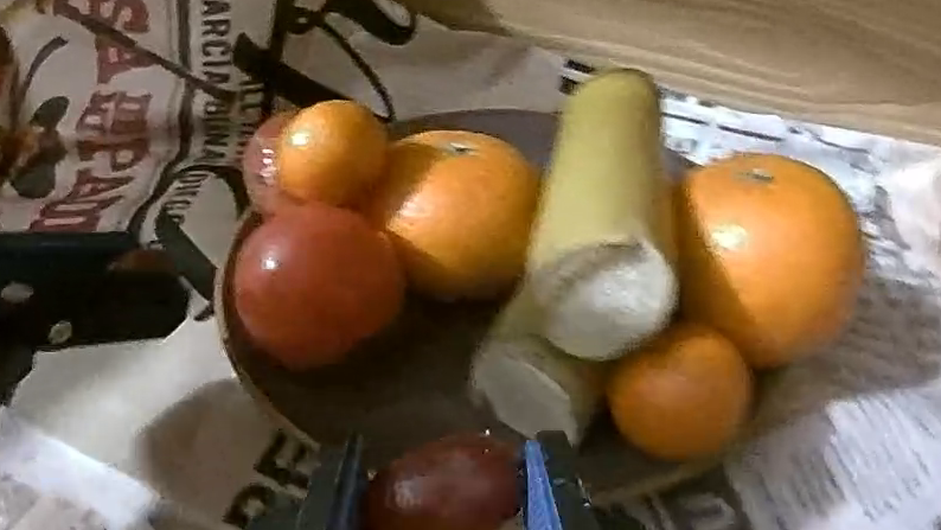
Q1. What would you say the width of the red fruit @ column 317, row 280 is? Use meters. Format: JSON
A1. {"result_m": 0.048}

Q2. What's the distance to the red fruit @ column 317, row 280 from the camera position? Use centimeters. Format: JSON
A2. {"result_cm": 19.6}

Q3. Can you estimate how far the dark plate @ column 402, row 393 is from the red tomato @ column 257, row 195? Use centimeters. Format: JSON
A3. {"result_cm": 8.7}

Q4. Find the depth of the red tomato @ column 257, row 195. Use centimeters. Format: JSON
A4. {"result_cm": 24.6}

